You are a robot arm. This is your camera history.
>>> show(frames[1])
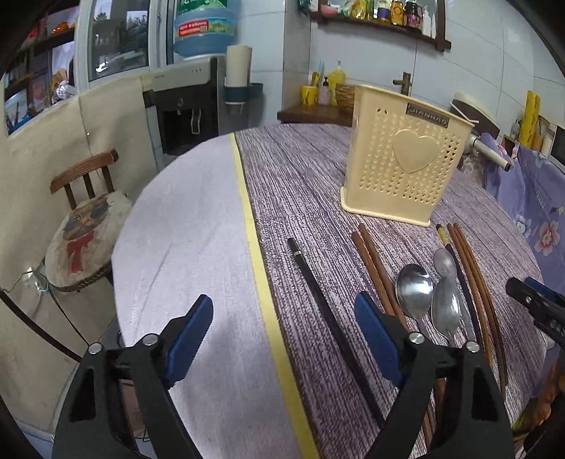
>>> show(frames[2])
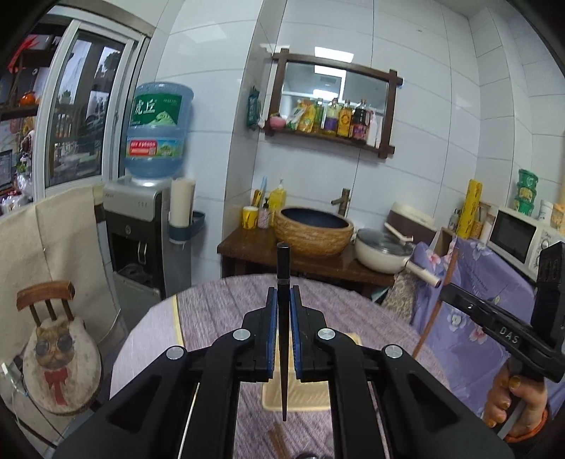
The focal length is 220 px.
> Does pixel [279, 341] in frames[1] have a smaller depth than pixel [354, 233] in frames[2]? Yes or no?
yes
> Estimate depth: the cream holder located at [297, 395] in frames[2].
274 mm
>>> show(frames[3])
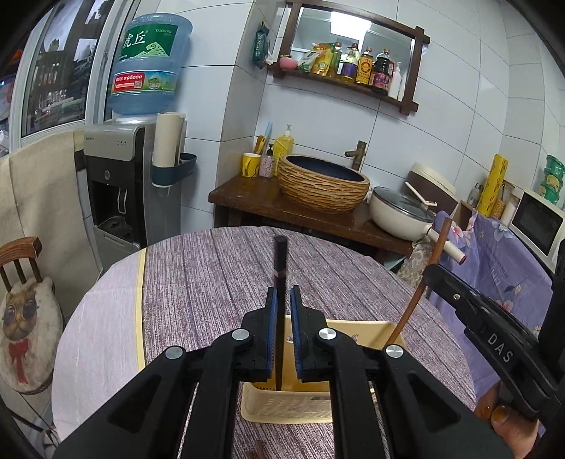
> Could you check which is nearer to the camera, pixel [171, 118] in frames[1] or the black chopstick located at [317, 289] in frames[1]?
the black chopstick located at [317, 289] in frames[1]
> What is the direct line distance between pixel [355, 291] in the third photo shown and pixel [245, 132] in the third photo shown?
823 mm
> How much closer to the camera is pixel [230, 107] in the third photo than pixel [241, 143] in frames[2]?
241 mm
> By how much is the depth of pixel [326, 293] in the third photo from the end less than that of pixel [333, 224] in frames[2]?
921 mm
